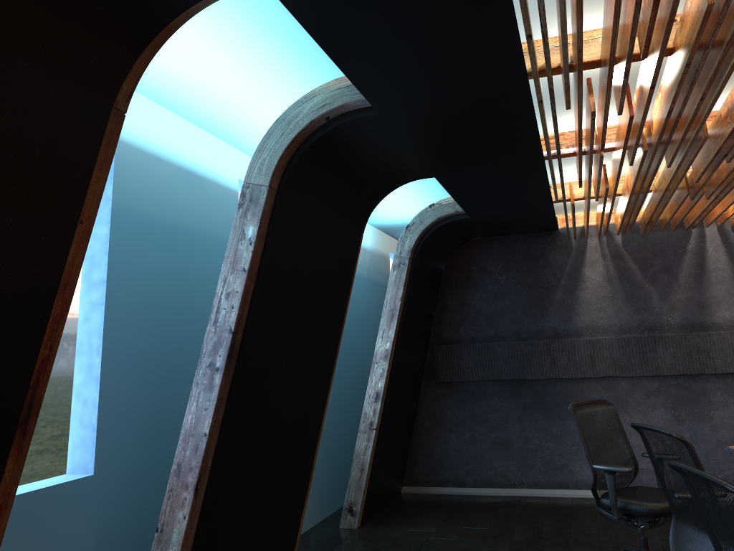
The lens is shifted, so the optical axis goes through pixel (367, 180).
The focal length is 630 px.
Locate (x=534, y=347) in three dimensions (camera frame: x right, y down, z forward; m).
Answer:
(2.04, 2.03, 7.67)

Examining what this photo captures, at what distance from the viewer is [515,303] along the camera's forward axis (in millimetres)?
7882

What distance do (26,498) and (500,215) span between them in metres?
4.89

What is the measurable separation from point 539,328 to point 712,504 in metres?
5.61

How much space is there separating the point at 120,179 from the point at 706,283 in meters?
6.46

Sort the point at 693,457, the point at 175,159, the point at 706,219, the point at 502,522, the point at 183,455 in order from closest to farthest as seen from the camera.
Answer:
1. the point at 693,457
2. the point at 183,455
3. the point at 175,159
4. the point at 502,522
5. the point at 706,219

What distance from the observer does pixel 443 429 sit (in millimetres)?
7792

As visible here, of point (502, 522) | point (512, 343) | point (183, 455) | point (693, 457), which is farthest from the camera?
point (512, 343)

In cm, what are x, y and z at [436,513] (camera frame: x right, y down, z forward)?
(75, 354, 670)

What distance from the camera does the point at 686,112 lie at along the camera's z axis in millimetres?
3796

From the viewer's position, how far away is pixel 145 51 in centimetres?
252

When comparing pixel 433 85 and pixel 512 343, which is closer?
pixel 433 85

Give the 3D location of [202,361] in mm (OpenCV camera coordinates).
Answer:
(-935, 1027, 3572)

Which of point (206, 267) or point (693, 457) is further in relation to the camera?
point (206, 267)

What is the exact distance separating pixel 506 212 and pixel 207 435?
4.02 m

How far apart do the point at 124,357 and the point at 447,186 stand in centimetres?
287

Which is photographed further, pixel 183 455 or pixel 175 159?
pixel 175 159

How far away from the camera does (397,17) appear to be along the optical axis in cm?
266

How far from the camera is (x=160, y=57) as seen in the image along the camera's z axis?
403cm

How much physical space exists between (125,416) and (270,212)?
5.42ft

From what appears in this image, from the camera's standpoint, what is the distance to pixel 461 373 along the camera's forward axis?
7862 millimetres

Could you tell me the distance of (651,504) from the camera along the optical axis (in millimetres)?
4372

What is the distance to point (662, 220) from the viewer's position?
7178 mm
